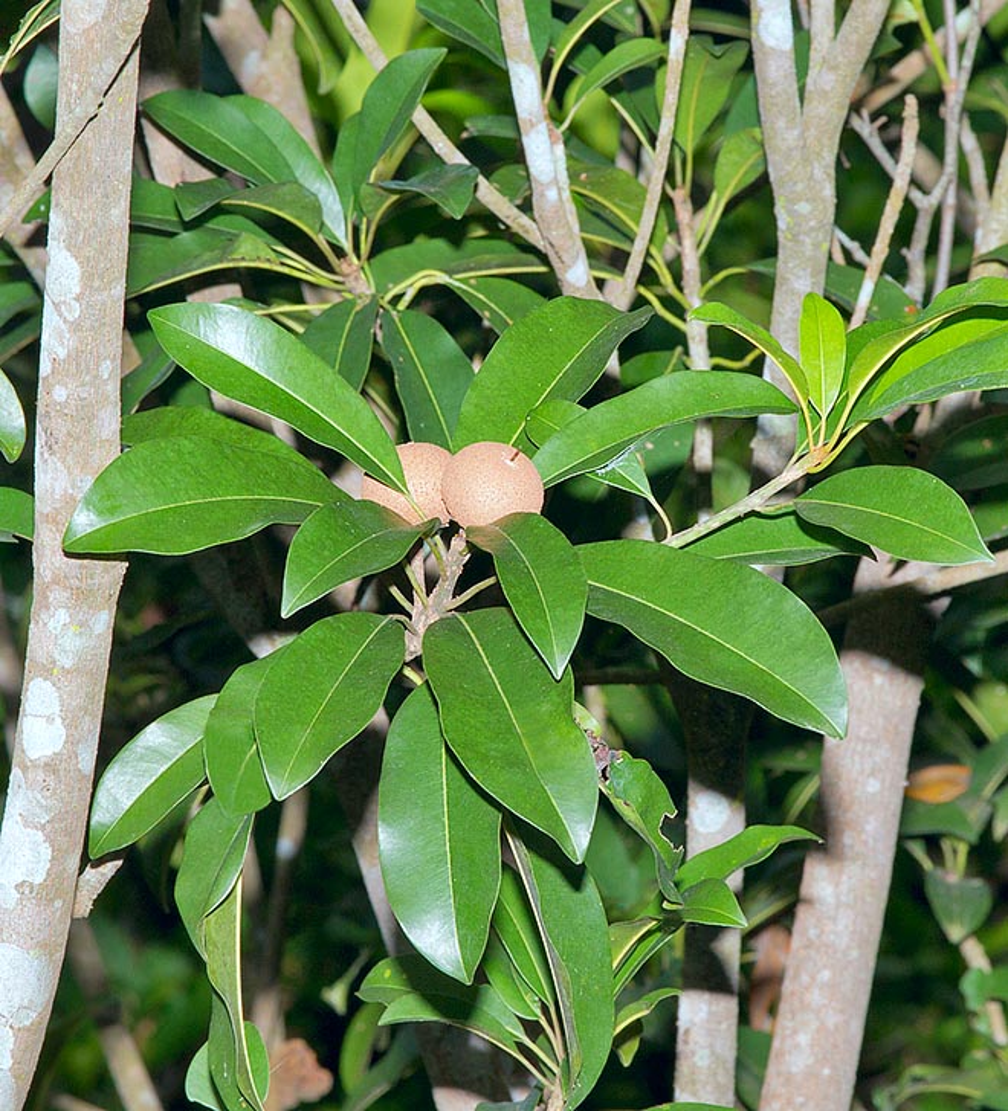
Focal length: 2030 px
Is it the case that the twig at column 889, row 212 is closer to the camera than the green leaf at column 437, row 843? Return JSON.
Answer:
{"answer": false}
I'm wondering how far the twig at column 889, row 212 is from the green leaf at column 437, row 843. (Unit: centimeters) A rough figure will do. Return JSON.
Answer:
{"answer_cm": 40}
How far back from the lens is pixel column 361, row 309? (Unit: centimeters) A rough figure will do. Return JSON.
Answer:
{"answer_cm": 101}
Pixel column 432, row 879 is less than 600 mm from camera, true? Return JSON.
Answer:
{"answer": false}
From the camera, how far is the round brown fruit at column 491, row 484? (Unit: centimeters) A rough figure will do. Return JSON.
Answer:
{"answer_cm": 79}
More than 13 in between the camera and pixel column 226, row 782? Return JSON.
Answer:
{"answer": true}
